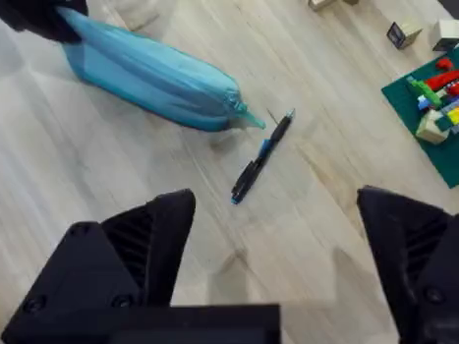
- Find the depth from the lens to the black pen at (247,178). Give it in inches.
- 17.4in
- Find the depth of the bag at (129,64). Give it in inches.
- 15.4in
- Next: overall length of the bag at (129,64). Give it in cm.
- 22.9cm
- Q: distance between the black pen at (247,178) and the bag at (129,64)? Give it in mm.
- 184mm
